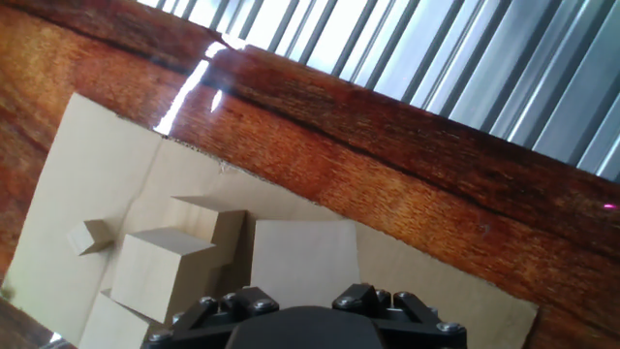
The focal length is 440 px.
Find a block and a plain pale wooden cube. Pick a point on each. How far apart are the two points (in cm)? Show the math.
Block: at (167, 260), depth: about 37.0 cm
Plain pale wooden cube: at (91, 237), depth: about 50.1 cm
Difference in the image plane: about 12.9 cm
Depth difference = 50.1 - 37.0 = 13.1 cm
Distance = sqrt(difference in the image plane^2 + depth difference^2) = sqrt(12.9^2 + 13.1^2) = 18.4 cm
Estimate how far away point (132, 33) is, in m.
0.54
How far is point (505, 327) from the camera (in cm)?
40.2
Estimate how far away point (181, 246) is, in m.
0.39
